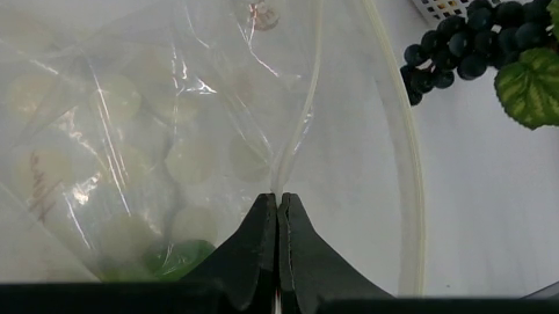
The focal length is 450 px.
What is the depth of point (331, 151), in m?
0.371
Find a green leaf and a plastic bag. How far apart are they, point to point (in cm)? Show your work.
Green leaf: pixel (541, 89), depth ~ 28.6 cm
Plastic bag: pixel (128, 144), depth ~ 27.4 cm
Gap in the image plane ~ 26.1 cm
Depth gap = 28.6 - 27.4 = 1.2 cm
Distance = sqrt(gap in the image plane**2 + depth gap**2) = sqrt(26.1**2 + 1.2**2) = 26.1 cm
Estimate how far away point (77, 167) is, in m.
0.256
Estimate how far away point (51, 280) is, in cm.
24.1
